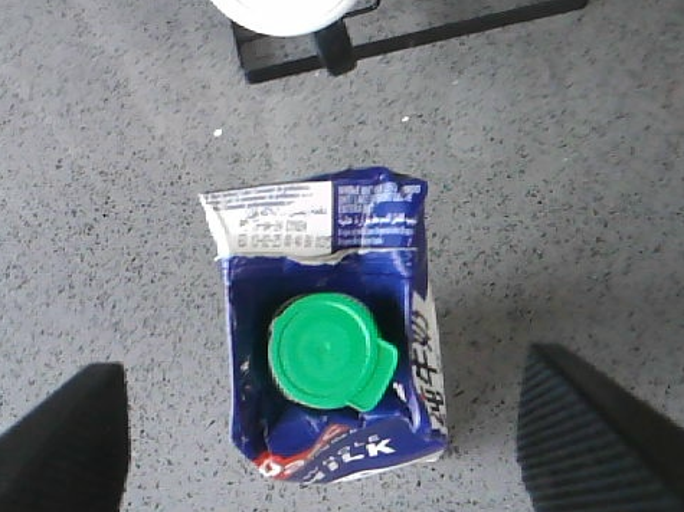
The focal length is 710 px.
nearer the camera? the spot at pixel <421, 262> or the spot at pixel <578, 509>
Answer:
spot at pixel <578, 509>
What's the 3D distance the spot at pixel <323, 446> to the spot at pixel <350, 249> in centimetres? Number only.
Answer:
5.6
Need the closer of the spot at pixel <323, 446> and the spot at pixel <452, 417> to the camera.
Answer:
spot at pixel <323, 446>
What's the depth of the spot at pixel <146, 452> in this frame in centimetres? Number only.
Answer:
37.7
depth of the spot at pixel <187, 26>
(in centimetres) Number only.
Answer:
45.7
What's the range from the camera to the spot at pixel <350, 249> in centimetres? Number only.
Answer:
19.8
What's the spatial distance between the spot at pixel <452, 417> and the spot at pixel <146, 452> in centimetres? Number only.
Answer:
16.0
